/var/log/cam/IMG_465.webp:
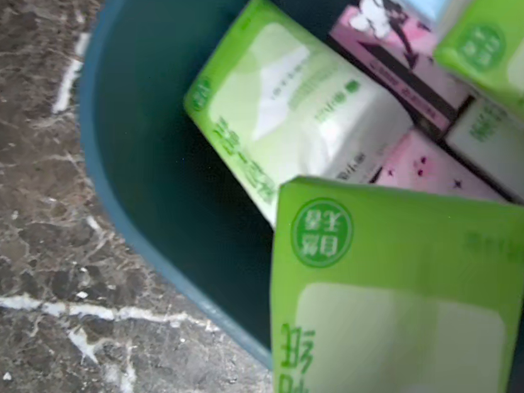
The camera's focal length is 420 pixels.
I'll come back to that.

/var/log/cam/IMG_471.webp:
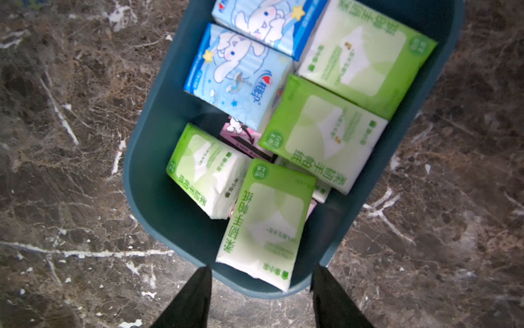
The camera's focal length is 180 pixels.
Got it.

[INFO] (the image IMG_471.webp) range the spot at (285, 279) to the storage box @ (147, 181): 12.7 centimetres
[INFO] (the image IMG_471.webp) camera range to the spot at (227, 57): 13.4 centimetres
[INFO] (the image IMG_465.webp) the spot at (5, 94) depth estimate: 24.0 centimetres
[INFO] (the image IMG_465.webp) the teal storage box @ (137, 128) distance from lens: 15.2 centimetres
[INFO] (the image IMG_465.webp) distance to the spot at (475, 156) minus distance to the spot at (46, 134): -10.8 centimetres
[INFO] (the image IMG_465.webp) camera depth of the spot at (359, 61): 14.2 centimetres
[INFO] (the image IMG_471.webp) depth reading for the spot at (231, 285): 13.4 centimetres
